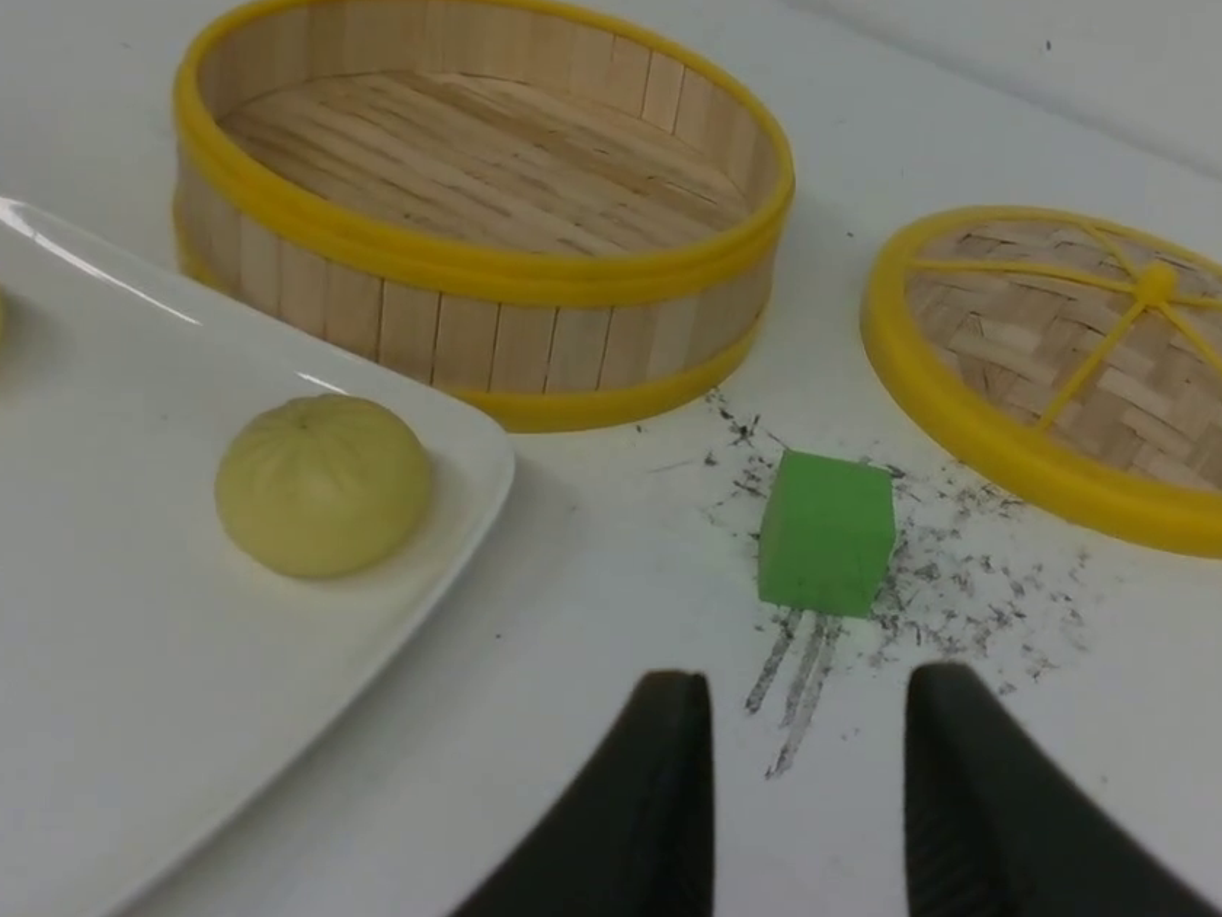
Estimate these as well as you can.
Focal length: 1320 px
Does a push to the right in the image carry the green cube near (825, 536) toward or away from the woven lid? toward
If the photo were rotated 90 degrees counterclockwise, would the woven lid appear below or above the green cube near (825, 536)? above
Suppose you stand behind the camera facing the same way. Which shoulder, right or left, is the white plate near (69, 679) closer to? left
